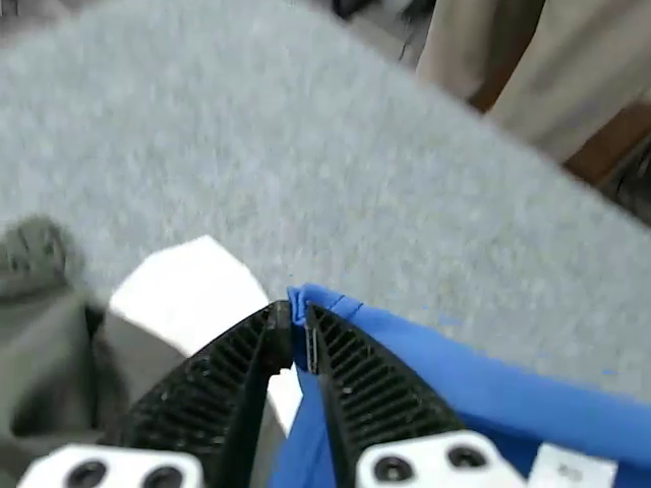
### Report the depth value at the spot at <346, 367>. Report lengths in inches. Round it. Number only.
4

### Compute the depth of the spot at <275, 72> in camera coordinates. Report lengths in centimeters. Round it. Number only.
44

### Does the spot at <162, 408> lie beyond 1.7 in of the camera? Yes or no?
Yes.

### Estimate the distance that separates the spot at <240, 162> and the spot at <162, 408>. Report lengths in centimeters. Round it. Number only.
32

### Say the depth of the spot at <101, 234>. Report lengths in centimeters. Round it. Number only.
35

